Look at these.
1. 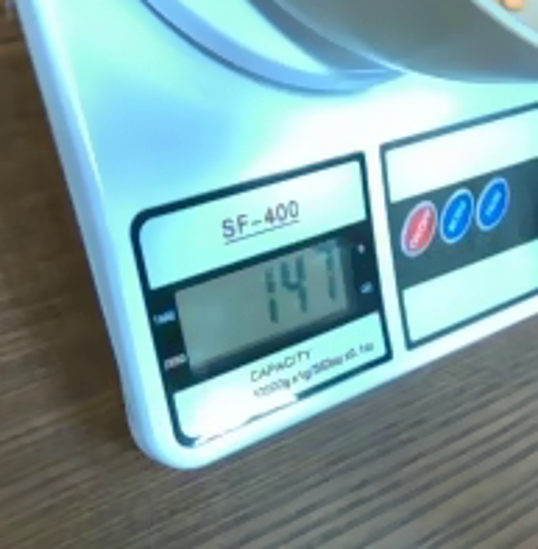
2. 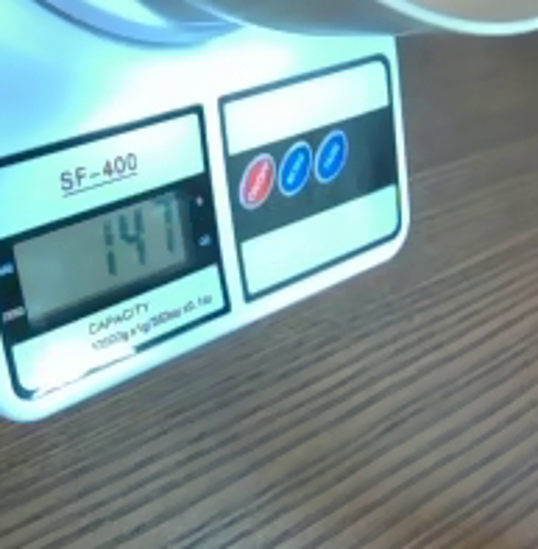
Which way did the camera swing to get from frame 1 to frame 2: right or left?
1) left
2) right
2
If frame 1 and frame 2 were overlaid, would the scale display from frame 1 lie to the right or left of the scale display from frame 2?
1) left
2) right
2
